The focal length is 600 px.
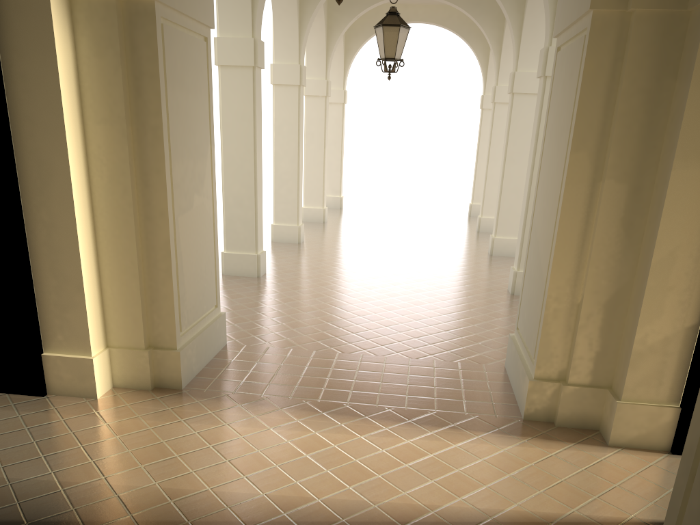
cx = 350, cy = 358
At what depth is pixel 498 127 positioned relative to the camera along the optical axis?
16.9 m

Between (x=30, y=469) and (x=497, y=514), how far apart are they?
3.64 m

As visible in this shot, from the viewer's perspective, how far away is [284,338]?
795 cm

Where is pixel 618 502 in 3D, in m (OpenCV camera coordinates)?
(2.08, 1.12, 4.62)

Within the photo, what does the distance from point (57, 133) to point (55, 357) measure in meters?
2.08

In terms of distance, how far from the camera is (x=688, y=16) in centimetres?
458

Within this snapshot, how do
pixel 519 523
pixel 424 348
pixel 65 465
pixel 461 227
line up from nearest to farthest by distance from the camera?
pixel 519 523 < pixel 65 465 < pixel 424 348 < pixel 461 227

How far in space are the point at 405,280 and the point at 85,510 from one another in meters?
8.18

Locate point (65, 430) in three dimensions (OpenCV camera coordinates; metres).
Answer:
(-2.54, 0.65, 5.34)

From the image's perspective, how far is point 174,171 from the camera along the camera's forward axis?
18.9ft

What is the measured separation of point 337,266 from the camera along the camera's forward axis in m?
12.4

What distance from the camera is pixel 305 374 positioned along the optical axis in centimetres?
679

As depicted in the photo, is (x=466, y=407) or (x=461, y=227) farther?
(x=461, y=227)

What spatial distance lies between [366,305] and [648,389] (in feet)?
16.7

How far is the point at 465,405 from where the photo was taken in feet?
20.4

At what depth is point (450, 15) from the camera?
19433mm

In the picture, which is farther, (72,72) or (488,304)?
(488,304)

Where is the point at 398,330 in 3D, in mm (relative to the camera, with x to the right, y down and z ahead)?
(683, -390, 8487)

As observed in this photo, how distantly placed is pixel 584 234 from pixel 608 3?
5.87 ft

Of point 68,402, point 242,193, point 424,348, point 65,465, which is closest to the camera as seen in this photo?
point 65,465

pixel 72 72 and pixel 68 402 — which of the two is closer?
pixel 72 72

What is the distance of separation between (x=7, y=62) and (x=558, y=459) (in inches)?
227

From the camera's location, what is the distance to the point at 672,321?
16.7ft
